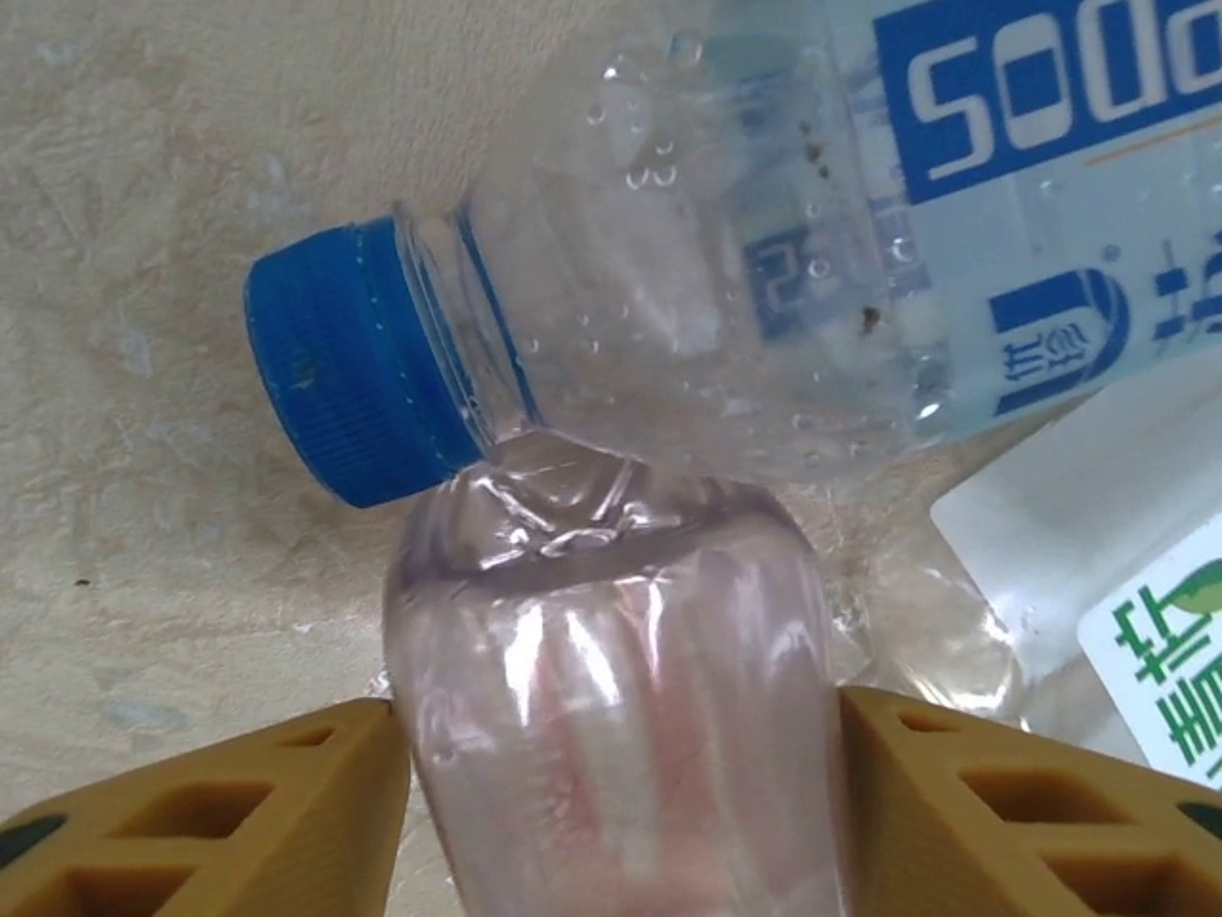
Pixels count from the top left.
In which direction, rightward or leftward from the camera, would a sideways sweep of the blue-labelled bottle at pixel (770, 239) bring it into contact with the blue cap at pixel (354, 383)?

leftward

To avoid crossing, the arm entering from the image's right edge should take which object, the blue-labelled bottle at pixel (770, 239) or the blue cap at pixel (354, 383)?

the blue-labelled bottle

